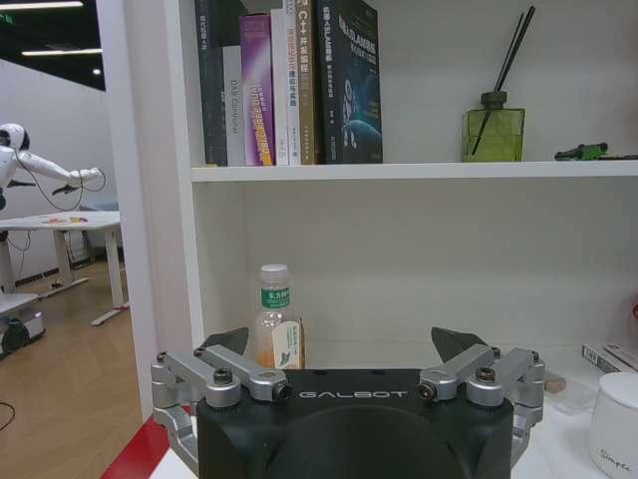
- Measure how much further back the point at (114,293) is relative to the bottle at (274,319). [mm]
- approx. 2611 millimetres
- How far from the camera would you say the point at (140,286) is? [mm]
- approx. 808 millimetres
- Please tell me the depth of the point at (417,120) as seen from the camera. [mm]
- approx. 692 millimetres
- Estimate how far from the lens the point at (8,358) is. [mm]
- approx. 2389 millimetres
